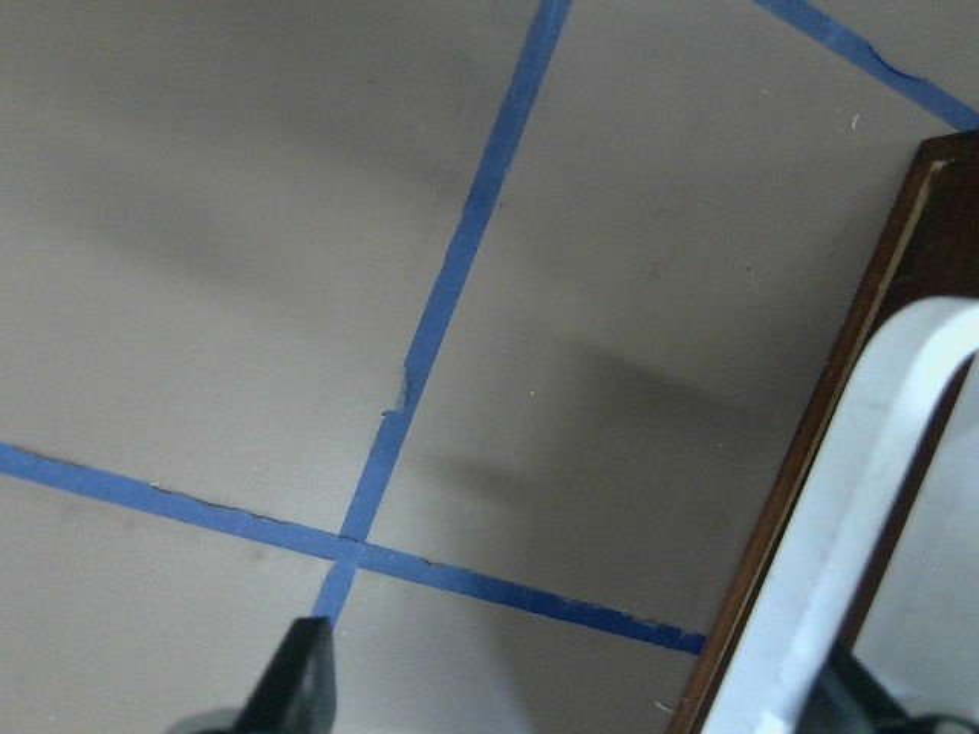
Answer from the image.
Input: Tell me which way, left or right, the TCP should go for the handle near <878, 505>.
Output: right
